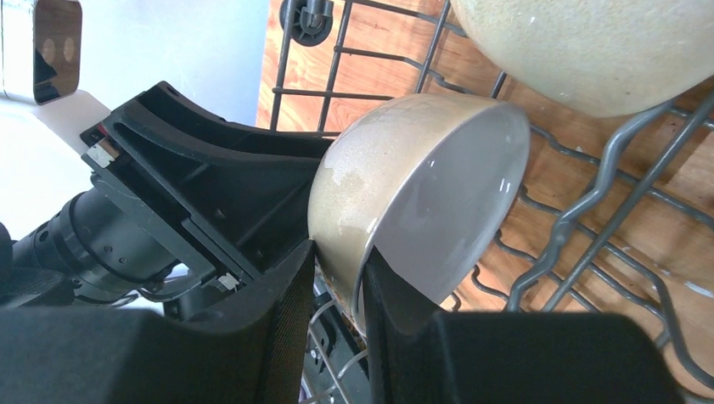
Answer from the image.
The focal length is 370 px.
Question: Guess how far the point at <196, 32> is from the lens. A rough figure will do.
Answer: Roughly 52 centimetres.

Question: Range to the point at <470, 167>? A rough figure will do.
Answer: About 18 centimetres from the camera.

Question: how far away is the point at <68, 120> from the camera in this shot
A rough figure will do.
Answer: About 16 centimetres.

Question: Please tell me the depth of the point at <477, 68> as seen from the camera. A rough figure will do.
Answer: Approximately 21 centimetres.

Question: Which is closer: the point at <410, 42>, the point at <631, 150>?
Answer: That's the point at <631, 150>.

Question: From the camera, how far is the point at <411, 363>? A rough figure will do.
Answer: Looks like 5 centimetres.

